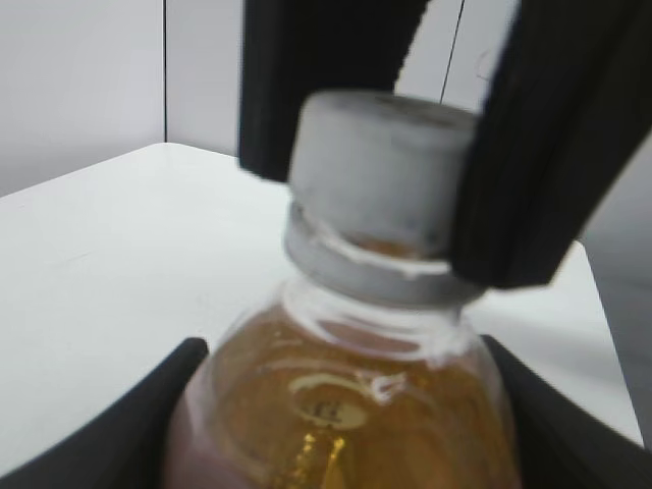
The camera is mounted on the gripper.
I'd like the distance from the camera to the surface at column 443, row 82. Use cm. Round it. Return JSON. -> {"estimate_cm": 59}
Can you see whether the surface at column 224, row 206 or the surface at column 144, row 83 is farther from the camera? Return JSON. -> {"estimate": "surface at column 144, row 83"}
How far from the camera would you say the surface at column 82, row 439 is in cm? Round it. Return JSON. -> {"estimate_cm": 8}
